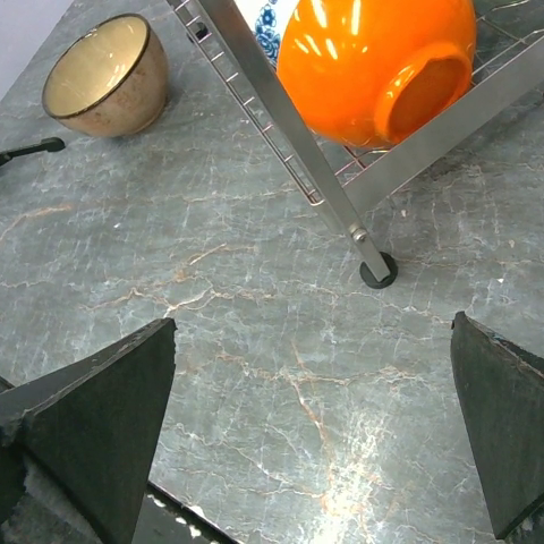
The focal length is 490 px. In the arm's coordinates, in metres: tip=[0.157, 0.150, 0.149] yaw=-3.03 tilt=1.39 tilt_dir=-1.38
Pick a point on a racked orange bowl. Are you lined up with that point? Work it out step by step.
Racked orange bowl: pixel (366, 57)
Spot straight below the gripper: (421, 418)
Offset right in the image: about 0.017 m (measured parallel to the ground, though from here the point appears left of the landing spot)
Offset up in the image: about 0.141 m
Image right, in the arm's axes = (cos(yaw), sin(yaw)) = (cos(-3.03), sin(-3.03)) = (-0.994, -0.111)
Image up, in the arm's axes = (-sin(yaw), cos(yaw)) = (0.111, -0.994)
Move = offset right * image right + offset up * image up = 0.017 * (-0.994, -0.111) + 0.141 * (0.111, -0.994) = (-0.001, -0.142) m
New position = tip + move = (0.157, 0.150) + (-0.001, -0.142) = (0.156, 0.008) m
Distance to move = sqrt((-0.001)^2 + (-0.142)^2) = 0.142 m
Lined up (within 0.02 m)? 0.142 >= 0.02, so no
